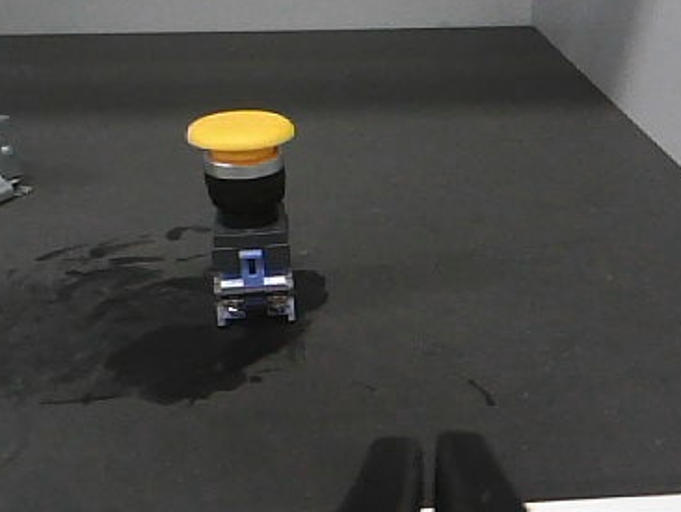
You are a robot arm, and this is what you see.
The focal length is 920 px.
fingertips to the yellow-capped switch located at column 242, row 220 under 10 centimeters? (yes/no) No.
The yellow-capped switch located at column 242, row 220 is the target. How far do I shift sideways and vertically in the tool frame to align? 6.5 centimeters to the left, 3.3 centimeters down.
